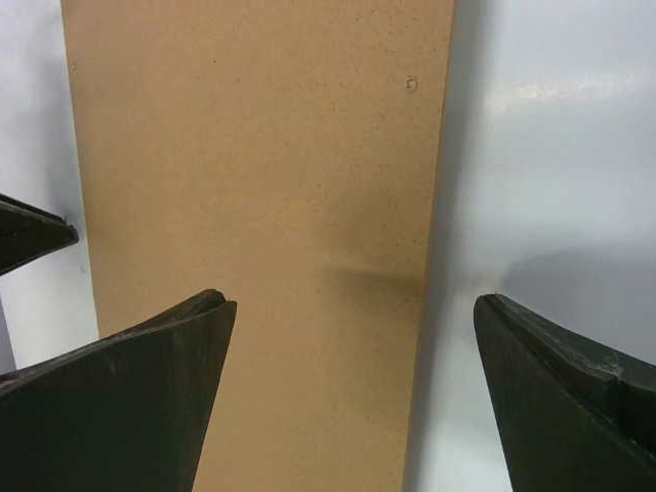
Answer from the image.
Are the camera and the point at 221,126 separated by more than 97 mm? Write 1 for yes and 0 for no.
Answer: 1
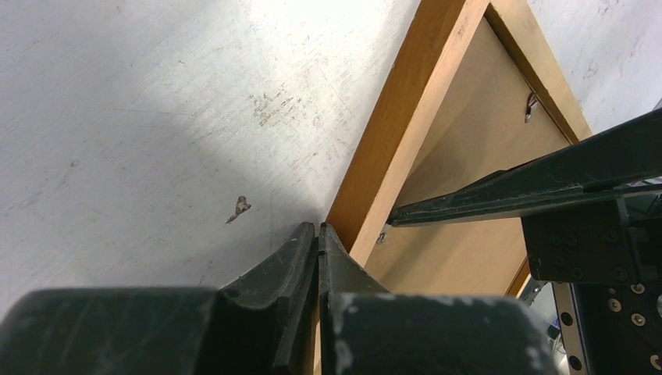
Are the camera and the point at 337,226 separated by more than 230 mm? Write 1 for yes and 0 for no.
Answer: 0
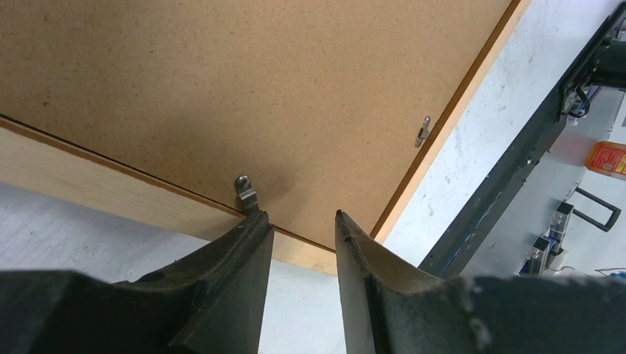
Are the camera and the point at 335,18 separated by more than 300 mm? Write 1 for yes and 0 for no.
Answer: 0
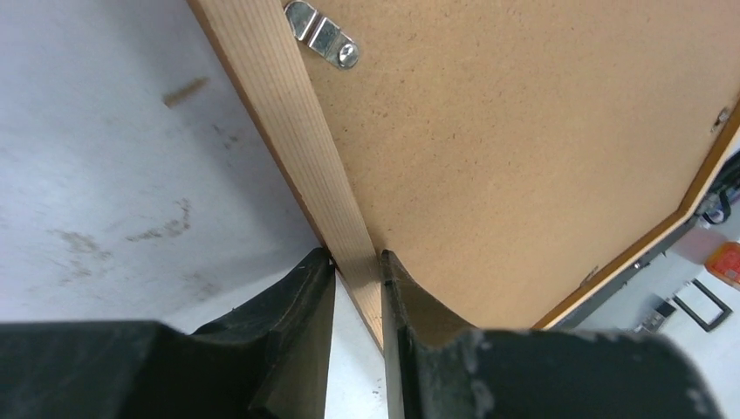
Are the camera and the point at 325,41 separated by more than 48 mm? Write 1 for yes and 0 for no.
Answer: 1
